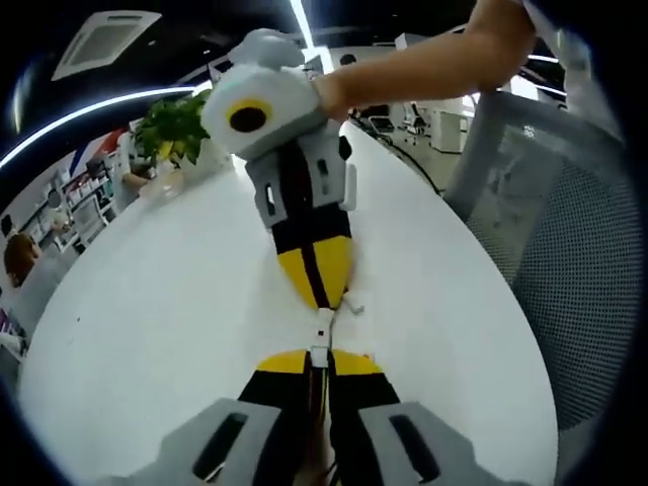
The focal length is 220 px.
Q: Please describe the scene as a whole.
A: The wide-angle view shows an indoor workspace with a white table, a dark ceiling and bright strip lights. A person's arm reaches in from the upper right to hold a grey and white device with black and yellow jaws, facing a similar gripper at the bottom. A grey mesh chair stands on the right, while a plant and people appear on the left.
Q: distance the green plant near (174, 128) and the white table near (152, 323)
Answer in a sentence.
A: The Euclidean distance from the green plant near (174, 128) to the white table near (152, 323) measures 22.8 inches.
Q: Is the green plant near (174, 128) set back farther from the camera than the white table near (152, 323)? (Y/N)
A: Y
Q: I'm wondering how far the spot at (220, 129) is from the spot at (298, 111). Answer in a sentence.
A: From the spot at (298, 111) to the spot at (220, 129) it is 2.1 inches.
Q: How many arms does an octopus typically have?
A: An octopus typically has eight arms.
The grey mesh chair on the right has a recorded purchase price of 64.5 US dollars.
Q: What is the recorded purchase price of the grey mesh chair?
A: The recorded purchase price of the chair is 64.5 US dollars.
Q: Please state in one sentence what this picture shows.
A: A gripper's jaws meet those of a similar hand-held device at a small white item over a white surface in an office.
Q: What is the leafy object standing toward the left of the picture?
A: A green plant.
